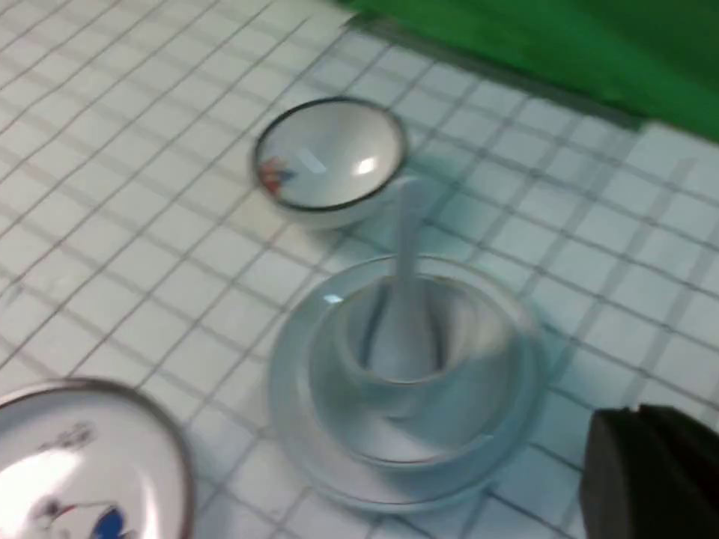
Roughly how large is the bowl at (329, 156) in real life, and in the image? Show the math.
Real size ~ 11.6 cm
Edges: (252, 162), (403, 162)
Size in the image = 403 - 252 = 151 px
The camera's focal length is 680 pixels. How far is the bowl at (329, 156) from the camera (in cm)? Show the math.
Distance = focal length * real size / size in the image = 680 * 11.6 / 151 = 52.2 cm
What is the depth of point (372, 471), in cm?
41.5
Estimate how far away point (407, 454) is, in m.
0.418
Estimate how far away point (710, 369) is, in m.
0.450
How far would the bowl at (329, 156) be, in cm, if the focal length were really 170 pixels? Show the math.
Distance = focal length * real size / size in the image = 170 * 11.6 / 151 = 13.1 cm
